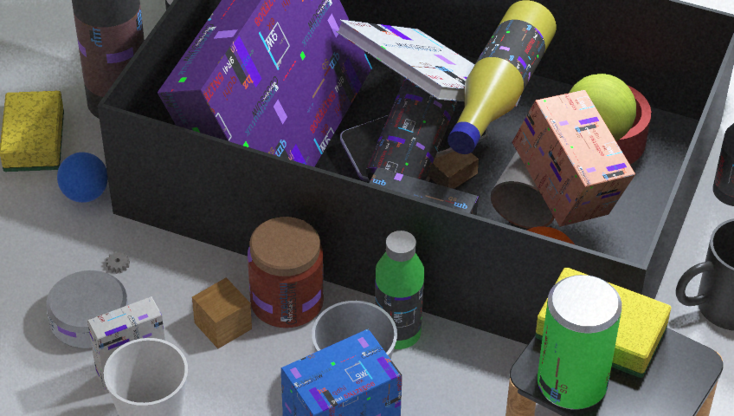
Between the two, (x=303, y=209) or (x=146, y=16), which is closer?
(x=303, y=209)

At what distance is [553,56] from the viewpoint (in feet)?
6.944

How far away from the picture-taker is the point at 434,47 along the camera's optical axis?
2.057 metres

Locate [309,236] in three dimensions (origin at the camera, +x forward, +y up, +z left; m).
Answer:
(1.840, -0.029, 0.060)

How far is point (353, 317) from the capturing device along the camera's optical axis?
1.817 m

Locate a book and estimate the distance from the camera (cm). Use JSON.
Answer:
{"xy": [413, 57], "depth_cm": 197.8}

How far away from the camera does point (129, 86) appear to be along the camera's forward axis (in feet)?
6.305

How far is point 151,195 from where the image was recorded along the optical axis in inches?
76.44

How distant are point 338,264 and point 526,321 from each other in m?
0.213

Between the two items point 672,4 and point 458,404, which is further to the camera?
point 672,4

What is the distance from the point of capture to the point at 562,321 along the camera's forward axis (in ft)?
5.094

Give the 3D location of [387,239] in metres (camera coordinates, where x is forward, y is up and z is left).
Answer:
(1.780, -0.032, -0.020)

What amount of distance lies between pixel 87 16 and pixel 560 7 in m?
0.544

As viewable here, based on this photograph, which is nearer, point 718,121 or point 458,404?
point 458,404

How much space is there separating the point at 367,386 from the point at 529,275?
0.244 meters

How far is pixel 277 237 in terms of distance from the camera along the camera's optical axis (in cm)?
183.8

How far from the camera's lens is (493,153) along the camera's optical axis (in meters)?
2.058

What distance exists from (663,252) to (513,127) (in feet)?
1.010
